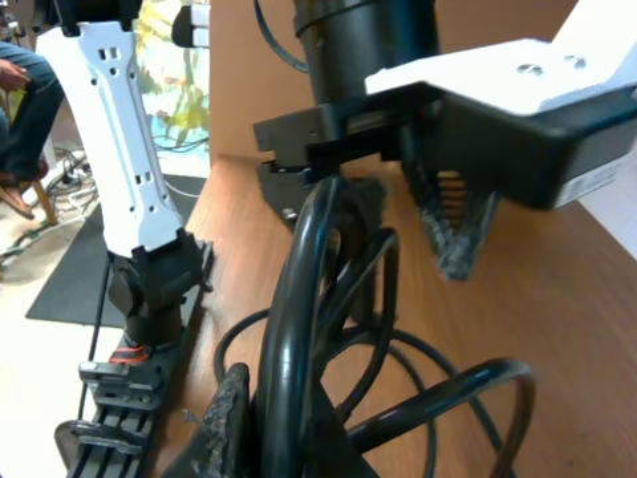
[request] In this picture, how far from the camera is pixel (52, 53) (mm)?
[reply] 318 millimetres.
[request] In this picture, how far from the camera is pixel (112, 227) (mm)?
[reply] 384 millimetres.
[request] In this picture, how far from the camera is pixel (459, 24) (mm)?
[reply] 830 millimetres.
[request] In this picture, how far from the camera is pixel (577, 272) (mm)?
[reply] 779 millimetres.
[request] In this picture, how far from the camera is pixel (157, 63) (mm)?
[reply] 2453 millimetres.
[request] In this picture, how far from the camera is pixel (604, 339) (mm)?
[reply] 652 millimetres.
